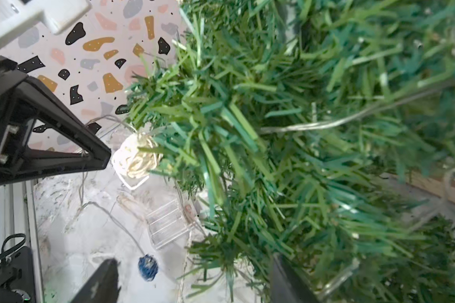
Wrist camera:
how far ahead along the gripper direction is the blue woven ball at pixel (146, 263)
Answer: About 7.5 inches, forward only.
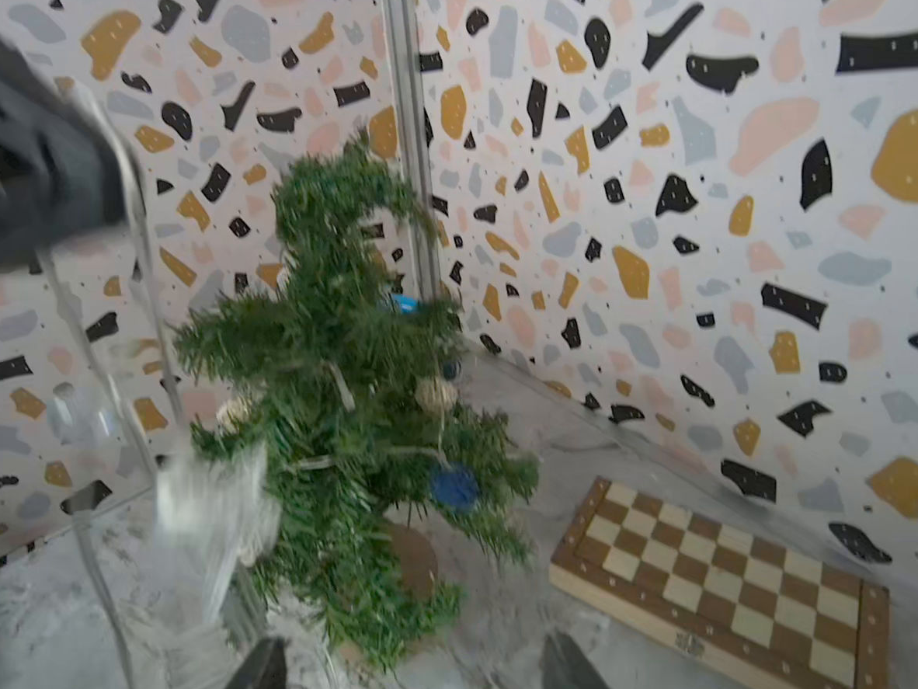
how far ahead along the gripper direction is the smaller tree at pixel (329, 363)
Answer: About 7.4 inches, forward only.
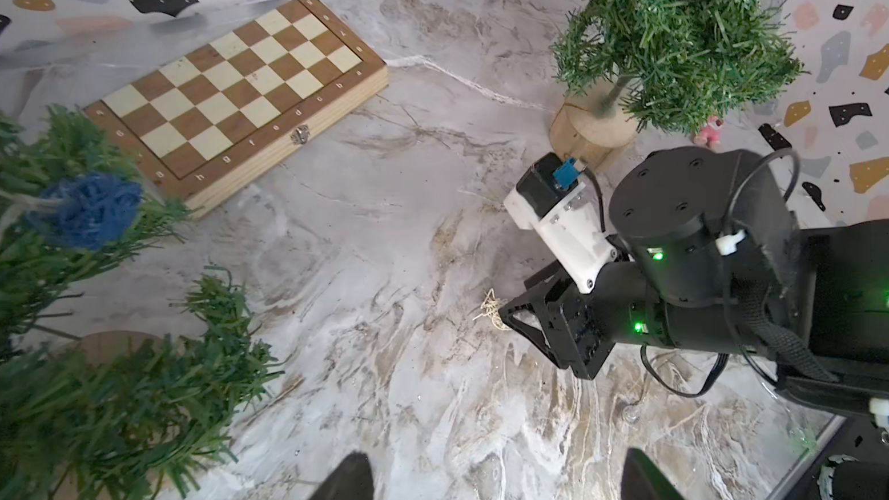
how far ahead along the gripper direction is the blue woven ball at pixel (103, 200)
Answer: About 3.2 inches, forward only.
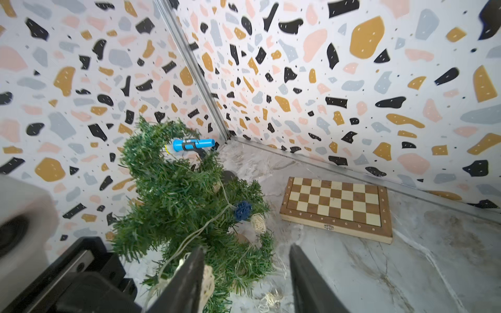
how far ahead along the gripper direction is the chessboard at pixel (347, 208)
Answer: About 10.4 inches, forward only.
